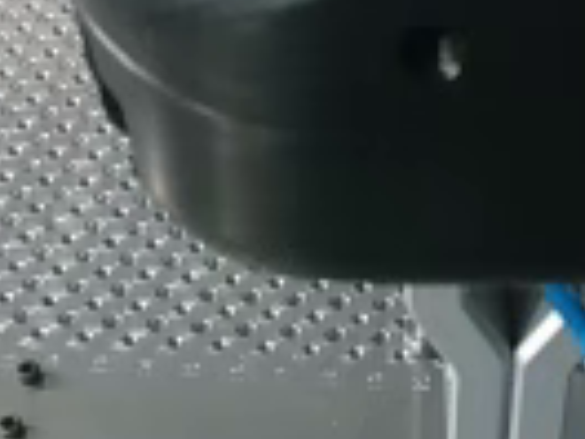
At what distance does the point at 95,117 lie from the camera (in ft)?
2.340

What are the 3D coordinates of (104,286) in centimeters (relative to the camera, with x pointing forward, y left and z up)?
(62.3, 8.6, -3.1)

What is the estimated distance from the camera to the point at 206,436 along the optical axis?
0.557 meters

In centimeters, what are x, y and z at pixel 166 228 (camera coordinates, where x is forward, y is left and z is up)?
(65.1, 6.0, -0.5)

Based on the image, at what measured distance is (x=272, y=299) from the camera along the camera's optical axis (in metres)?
0.614

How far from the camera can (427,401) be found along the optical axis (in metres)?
0.566

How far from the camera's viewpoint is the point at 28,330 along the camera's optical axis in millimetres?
605

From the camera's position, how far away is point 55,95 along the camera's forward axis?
72.7 centimetres

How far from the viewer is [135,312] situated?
0.611 meters

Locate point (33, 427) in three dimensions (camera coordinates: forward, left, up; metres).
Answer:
(0.565, 0.108, -0.087)

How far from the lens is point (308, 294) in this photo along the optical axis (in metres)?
0.616

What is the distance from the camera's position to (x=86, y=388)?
0.579 meters
